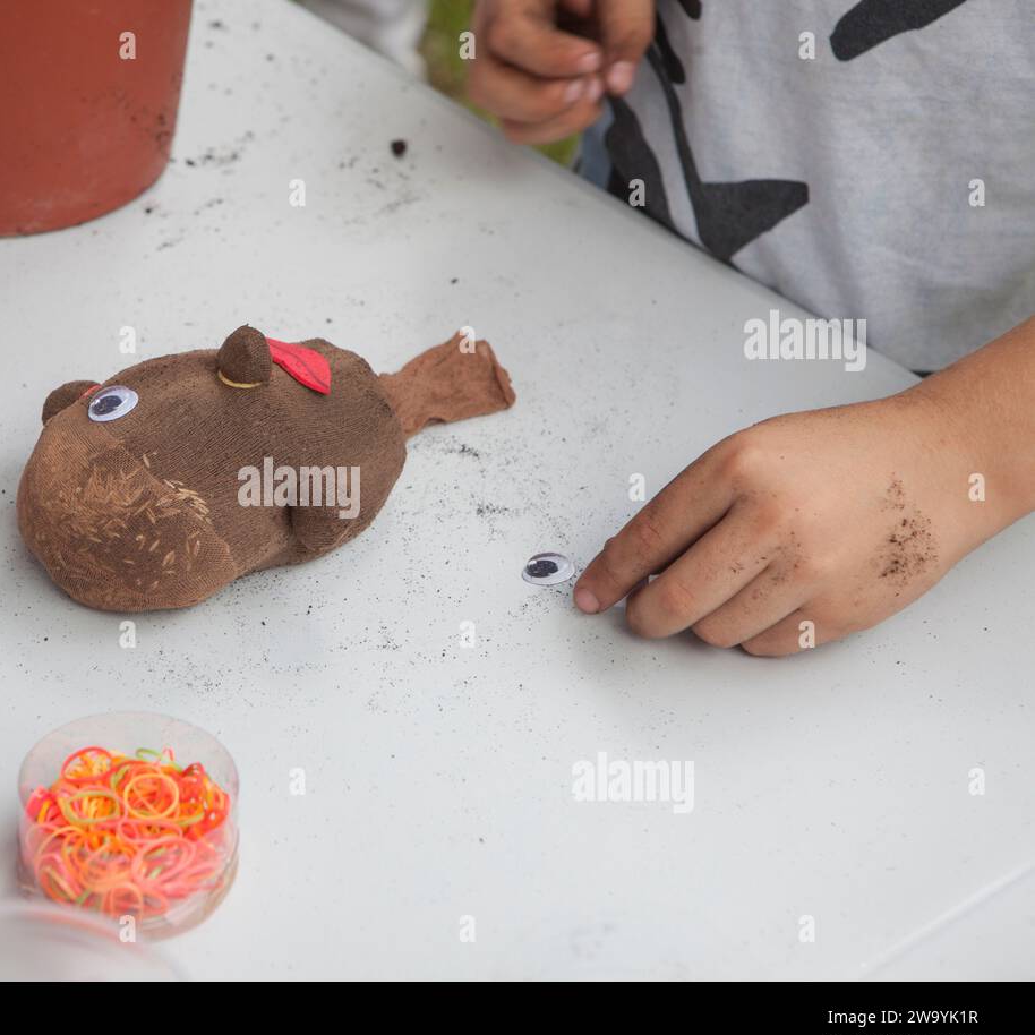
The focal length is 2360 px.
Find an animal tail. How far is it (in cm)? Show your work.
Position in the image: (447, 385)
Edges: (387, 400), (505, 371)
Size in pixels = √((505 − 387)² + (400 − 371)²) = 122 px
True size ≈ 4.2 cm
Depth = focal length × true size ÷ size in pixels = 2360 × 4.2 ÷ 122 = 81.2 cm
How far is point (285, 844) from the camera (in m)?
0.68
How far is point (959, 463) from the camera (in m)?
0.75
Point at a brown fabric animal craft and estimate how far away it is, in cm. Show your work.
Position in the image: (230, 460)
Edges: (23, 530), (504, 371)
Size in pixels = √((504 − 23)² + (530 − 371)²) = 507 px
True size ≈ 15.6 cm
Depth = focal length × true size ÷ size in pixels = 2360 × 15.6 ÷ 507 = 72.6 cm
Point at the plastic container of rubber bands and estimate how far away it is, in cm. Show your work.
Position in the image: (130, 821)
Edges: (24, 768), (236, 871)
Size in pixels = √((236 − 24)² + (871 − 768)²) = 236 px
True size ≈ 6.5 cm
Depth = focal length × true size ÷ size in pixels = 2360 × 6.5 ÷ 236 = 65.0 cm
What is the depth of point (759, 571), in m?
0.72
